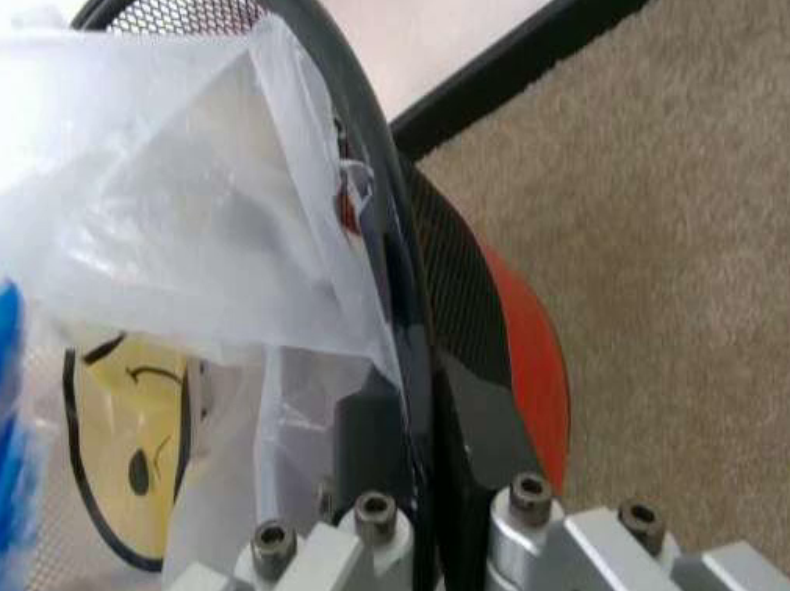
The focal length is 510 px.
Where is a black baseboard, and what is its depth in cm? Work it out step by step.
Pixel: (554, 33)
Edge pixels: (502, 39), (531, 80)
Span in pixels = √((531 - 502)² + (80 - 39)²) = 50 px
Real span ≈ 4.3 cm
Depth = focal length × real span / span in pixels = 510 × 4.3 / 50 = 43.9 cm
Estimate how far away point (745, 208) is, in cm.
35.2
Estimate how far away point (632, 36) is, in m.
0.420
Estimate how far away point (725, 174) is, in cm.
36.4
